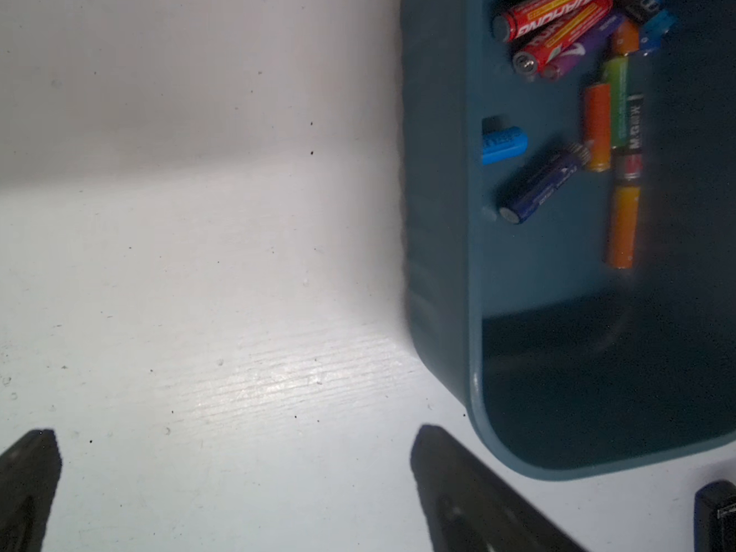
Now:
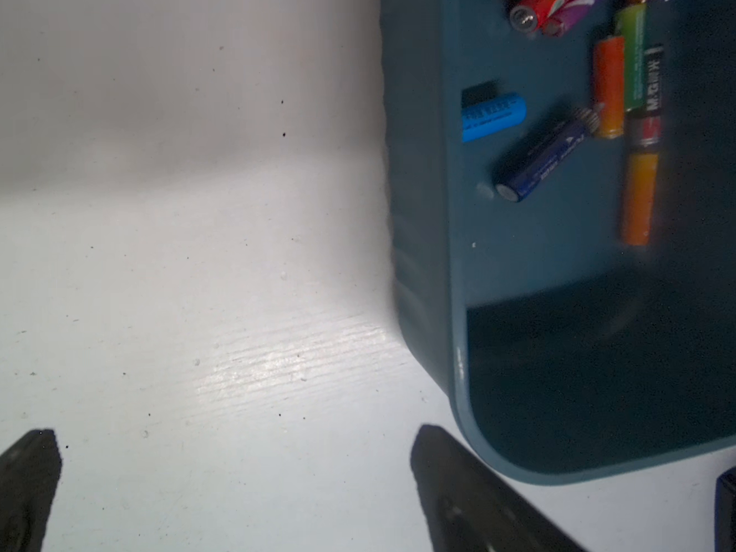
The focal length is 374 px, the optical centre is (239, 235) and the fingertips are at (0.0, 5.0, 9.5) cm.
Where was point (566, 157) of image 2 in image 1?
[561, 185]
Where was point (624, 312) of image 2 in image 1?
[612, 329]
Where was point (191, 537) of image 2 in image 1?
[204, 537]
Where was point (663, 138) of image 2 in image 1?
[644, 174]
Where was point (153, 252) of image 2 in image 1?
[186, 255]
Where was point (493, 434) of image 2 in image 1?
[504, 433]
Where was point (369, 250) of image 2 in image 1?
[384, 263]
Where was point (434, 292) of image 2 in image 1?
[451, 298]
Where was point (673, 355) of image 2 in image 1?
[658, 368]
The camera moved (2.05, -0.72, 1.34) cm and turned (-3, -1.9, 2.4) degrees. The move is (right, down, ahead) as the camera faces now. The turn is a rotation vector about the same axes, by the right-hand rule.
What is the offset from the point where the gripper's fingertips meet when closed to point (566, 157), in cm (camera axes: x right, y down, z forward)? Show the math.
Match in image 1: (561, 185)
Lens distortion: small
Without the rotation = (561, 185) rotated by (3, 1.9, -2.4) degrees = (584, 149)
Disparity in x = 584 - 566 = 18 px
Pixels from centre = 584 - 239 = 345 px
Depth = (focal length × move right - pixels from centre × move ahead) / disparity = (374 × 2.05 - 345 × 1.34) / 18 = (766.7 - 462.3) / 18 = 304.4 / 18 = 16.9 cm
Right of the camera ≈ 14.9 cm
Down from the camera ≈ -3.3 cm
Offset = (right, down, depth) - fingertips = (14.9, -3.3, 16.9) - (0.0, 5.0, 9.5) = (14.9, -8.3, 7.4) cm
Is that point where the fingertips would close? no
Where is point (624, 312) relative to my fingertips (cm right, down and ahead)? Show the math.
Match in image 1: (612, 329)
Lens distortion: small, but non-square pixels can throw off triangulation
Depth ≈ 19.9 cm
Right of the camera ≈ 20.6 cm
Down from the camera ≈ 3.8 cm
Offset = (right, down, depth) - fingertips = (20.6, 3.8, 19.9) - (0.0, 5.0, 9.5) = (20.6, -1.2, 10.4) cm
Is that point where the fingertips would close? no
